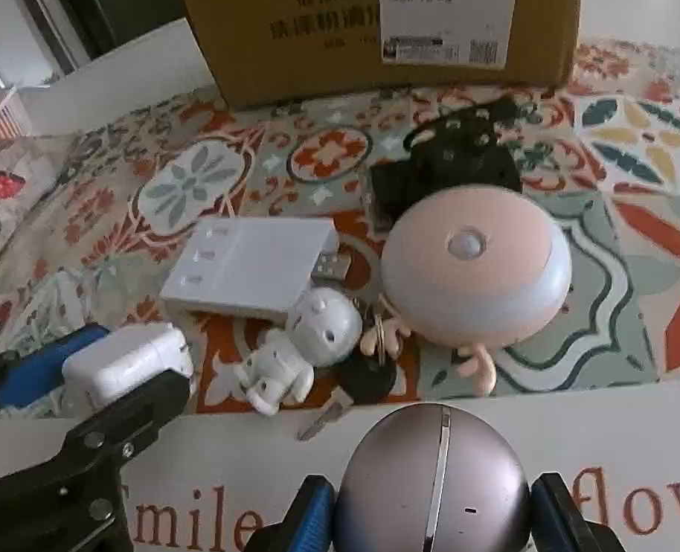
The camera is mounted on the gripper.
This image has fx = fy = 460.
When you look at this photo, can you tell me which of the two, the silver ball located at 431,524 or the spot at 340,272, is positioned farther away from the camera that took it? The spot at 340,272 is further.
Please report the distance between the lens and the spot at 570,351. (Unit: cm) 15.3 cm from the camera.
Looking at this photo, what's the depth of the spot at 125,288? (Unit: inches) That's 9.5 in.
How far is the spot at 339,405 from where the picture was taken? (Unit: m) It's 0.163 m away.
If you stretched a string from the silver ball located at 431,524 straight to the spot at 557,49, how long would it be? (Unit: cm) I get 26.3 cm.
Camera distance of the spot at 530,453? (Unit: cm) 13.6 cm from the camera.
